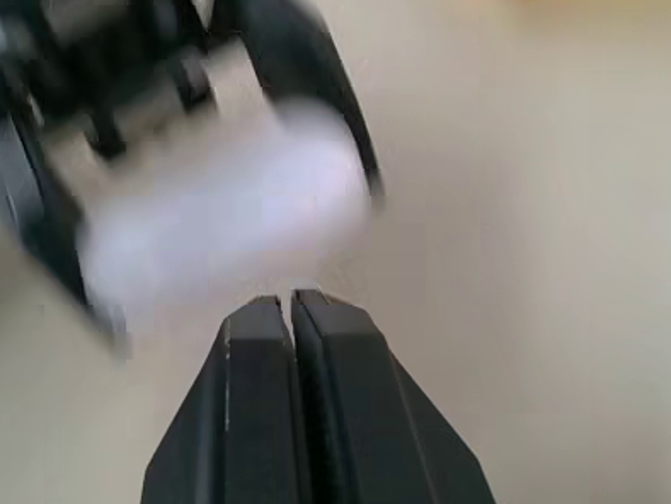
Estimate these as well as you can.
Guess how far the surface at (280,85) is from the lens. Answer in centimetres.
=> ~15.5cm
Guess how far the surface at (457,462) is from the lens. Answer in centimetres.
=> ~6.7cm
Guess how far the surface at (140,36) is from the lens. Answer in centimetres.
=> ~16.4cm
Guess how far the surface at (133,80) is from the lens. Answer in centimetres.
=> ~16.9cm
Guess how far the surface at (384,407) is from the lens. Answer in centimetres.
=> ~7.0cm
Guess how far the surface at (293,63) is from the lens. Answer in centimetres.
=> ~15.7cm
